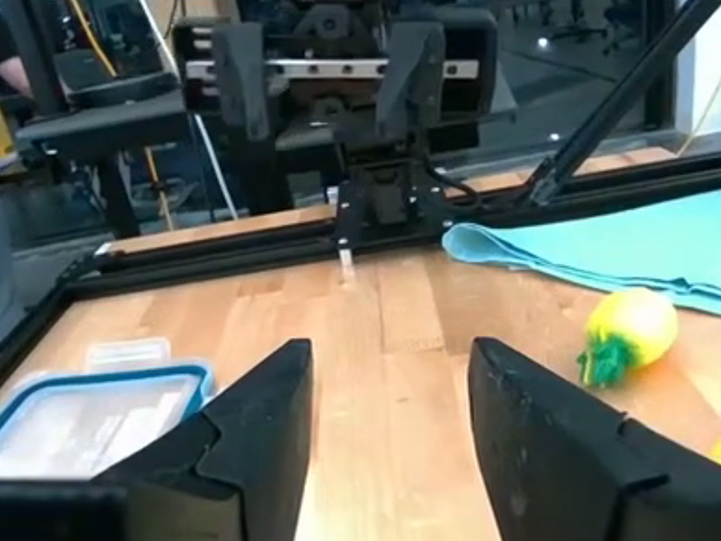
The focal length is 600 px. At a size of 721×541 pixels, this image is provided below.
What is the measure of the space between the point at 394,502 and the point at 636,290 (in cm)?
20.6

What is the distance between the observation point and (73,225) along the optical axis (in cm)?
343.7

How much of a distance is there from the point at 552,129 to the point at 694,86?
2.550ft

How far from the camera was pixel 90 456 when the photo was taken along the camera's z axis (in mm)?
396

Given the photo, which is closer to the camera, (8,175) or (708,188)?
(708,188)

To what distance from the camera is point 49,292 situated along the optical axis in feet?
2.08

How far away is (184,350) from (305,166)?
1.550 feet

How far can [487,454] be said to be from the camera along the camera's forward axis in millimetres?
95

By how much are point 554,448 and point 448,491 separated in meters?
0.28

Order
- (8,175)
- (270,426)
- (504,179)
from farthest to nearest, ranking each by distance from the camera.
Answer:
(8,175) > (504,179) > (270,426)

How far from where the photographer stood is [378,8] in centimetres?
34.1

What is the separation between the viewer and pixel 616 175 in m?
0.64

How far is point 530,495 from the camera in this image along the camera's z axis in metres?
0.08

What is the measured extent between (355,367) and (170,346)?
179 millimetres

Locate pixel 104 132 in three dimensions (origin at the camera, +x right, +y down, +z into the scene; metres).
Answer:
(-0.407, -0.219, 0.938)

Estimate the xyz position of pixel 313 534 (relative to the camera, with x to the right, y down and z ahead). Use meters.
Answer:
(-0.025, 0.139, 0.318)

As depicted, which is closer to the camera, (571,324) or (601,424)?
(601,424)

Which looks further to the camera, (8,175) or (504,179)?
(8,175)

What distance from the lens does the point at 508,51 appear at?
3461 mm

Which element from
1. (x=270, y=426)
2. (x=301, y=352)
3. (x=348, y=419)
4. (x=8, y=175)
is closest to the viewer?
(x=270, y=426)

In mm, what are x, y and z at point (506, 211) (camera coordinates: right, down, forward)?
(146, -60, 611)

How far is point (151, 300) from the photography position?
0.62 metres

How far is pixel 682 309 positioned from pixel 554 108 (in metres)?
3.35
